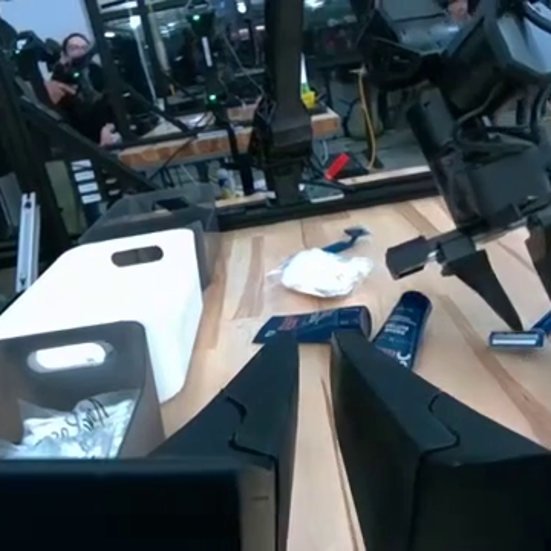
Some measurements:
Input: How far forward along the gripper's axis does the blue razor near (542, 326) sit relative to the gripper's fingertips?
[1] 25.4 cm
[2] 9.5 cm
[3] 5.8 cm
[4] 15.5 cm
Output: [1] 25.4 cm
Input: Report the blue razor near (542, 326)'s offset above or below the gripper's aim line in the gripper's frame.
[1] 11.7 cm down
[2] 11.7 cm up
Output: [1] 11.7 cm down
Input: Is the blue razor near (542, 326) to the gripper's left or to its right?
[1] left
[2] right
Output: [2] right
